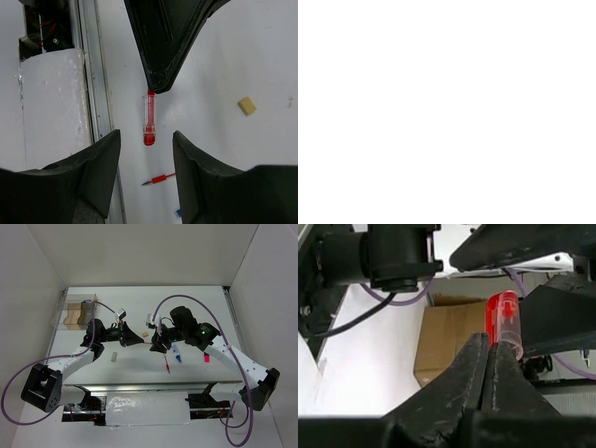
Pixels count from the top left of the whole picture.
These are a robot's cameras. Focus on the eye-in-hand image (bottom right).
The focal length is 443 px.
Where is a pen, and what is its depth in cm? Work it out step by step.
Position in the image: (505, 317)
Edges: (485, 327), (519, 324)
Apparent size = √((519 − 485)² + (327 − 324)²) = 34 px
True size ≈ 1.3 cm
Depth = focal length × true size / apparent size = 443 × 1.3 / 34 = 16.9 cm
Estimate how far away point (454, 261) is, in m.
0.172
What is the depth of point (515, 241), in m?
0.169
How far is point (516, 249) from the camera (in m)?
0.167
